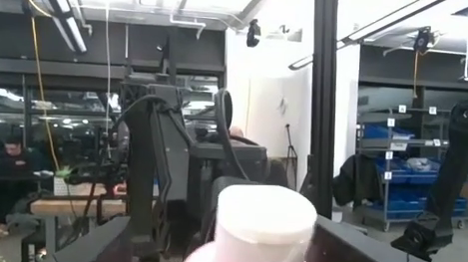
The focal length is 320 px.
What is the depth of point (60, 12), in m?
3.040
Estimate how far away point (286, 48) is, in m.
4.458
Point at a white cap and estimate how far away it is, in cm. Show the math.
Location: (265, 217)
Endpoints: (216, 235), (307, 244)
Apparent size = √((307 - 216)² + (244 - 235)²) = 91 px
Physical size ≈ 2.5 cm
Depth = focal length · physical size / apparent size = 320 · 2.5 / 91 = 8.8 cm
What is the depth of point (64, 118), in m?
3.789
